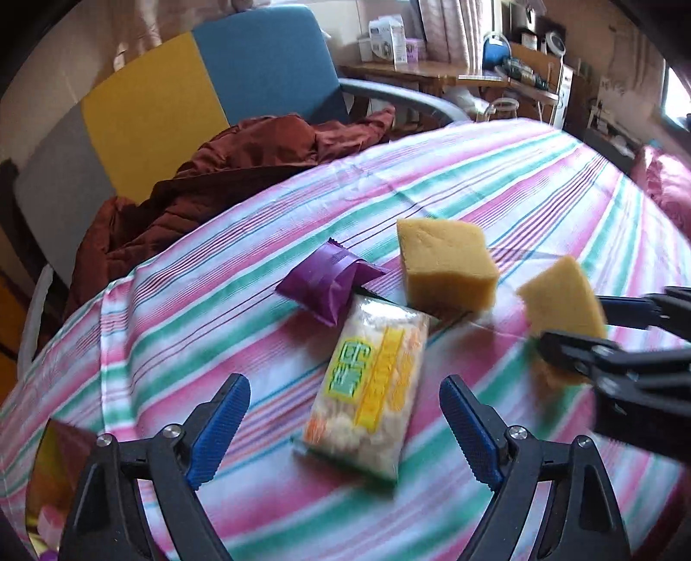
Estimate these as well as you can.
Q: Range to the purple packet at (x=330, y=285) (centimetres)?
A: Approximately 16.1cm.
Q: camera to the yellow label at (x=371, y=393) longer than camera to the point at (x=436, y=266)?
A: nope
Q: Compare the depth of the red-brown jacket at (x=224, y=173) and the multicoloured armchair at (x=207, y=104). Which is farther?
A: The multicoloured armchair is deeper.
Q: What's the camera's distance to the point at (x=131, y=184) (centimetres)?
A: Looks like 51.0cm.
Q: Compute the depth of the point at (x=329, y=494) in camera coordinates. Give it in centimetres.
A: Maybe 11.8cm.
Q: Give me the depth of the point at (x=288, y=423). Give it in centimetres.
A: It's 14.4cm away.
